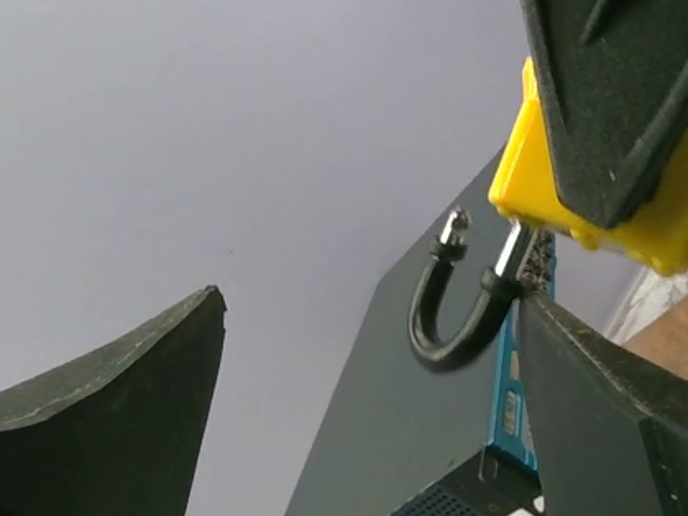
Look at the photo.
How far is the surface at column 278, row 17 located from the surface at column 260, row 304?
37.7 cm
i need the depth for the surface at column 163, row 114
81.3 cm
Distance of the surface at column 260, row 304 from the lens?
83.0 cm
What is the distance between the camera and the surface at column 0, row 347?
77.7 cm
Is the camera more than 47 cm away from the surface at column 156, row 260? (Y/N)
Y
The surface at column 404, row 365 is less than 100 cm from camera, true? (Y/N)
Y
